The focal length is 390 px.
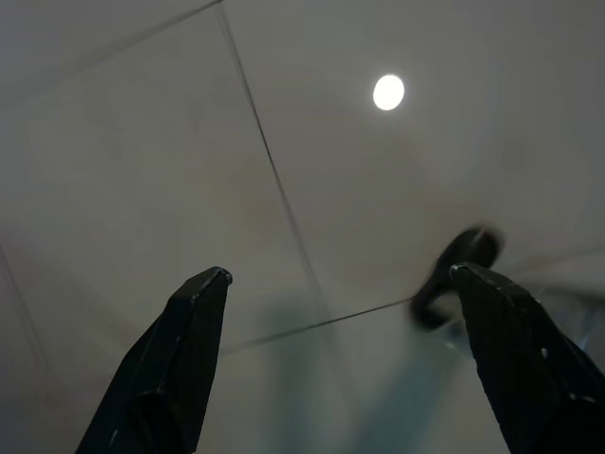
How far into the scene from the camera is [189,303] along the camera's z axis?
0.085 metres

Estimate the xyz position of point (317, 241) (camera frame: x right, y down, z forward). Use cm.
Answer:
(2.0, 2.9, 67.1)

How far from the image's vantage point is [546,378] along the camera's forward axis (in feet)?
0.231

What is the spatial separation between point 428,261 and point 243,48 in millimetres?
493

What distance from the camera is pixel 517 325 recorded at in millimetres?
81

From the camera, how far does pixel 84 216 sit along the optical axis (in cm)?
86.2

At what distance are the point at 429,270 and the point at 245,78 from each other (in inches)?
18.23

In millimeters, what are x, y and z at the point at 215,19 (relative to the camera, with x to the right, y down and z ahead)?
(-164, -373, 691)

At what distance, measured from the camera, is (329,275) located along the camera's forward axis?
672 millimetres

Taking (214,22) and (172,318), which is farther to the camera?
(214,22)

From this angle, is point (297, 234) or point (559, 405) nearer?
point (559, 405)

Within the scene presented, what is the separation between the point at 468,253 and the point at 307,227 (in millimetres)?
275

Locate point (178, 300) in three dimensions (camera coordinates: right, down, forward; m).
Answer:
(-0.029, 0.017, 0.088)

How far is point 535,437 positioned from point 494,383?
0.041ft

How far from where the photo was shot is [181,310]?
0.084m

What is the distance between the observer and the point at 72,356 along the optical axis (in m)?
0.858

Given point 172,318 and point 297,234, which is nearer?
point 172,318

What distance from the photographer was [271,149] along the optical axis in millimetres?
676

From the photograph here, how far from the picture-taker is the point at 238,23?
685 mm

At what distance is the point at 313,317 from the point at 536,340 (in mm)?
636

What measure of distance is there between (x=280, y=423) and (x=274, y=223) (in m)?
0.399
